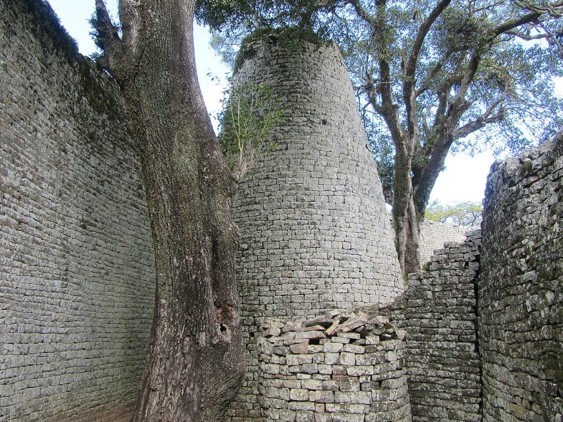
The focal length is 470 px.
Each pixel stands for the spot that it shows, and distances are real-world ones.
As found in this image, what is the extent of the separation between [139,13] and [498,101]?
454 inches

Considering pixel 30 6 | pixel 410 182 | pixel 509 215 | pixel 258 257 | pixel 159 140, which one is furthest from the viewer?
pixel 410 182

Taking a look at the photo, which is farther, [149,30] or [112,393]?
[112,393]

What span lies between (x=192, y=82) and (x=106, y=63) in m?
1.16

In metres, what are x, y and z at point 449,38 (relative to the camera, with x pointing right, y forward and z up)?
(4.54, 12.68, 4.69)

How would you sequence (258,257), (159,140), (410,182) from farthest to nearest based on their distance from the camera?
(410,182)
(258,257)
(159,140)

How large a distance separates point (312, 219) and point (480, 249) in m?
3.47

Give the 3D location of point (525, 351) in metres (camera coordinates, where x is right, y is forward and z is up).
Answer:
(2.31, 4.44, -1.33)

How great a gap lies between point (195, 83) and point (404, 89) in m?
7.45

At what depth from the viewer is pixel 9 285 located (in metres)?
6.53

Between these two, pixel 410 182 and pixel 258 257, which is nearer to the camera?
pixel 258 257

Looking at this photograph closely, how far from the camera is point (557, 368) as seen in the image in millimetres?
3741

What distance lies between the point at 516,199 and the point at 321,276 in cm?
438

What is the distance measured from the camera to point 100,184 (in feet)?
30.4

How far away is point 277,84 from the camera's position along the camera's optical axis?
10.1 meters

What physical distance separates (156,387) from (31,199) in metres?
3.61

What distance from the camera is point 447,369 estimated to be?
20.9 ft

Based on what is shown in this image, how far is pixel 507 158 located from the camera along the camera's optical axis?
5250 mm

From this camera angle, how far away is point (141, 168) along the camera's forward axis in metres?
6.28

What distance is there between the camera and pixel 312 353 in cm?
565

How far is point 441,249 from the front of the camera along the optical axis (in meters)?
6.67

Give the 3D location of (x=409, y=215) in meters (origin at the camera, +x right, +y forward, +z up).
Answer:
(3.43, 12.53, -0.12)

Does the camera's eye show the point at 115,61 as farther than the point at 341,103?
No
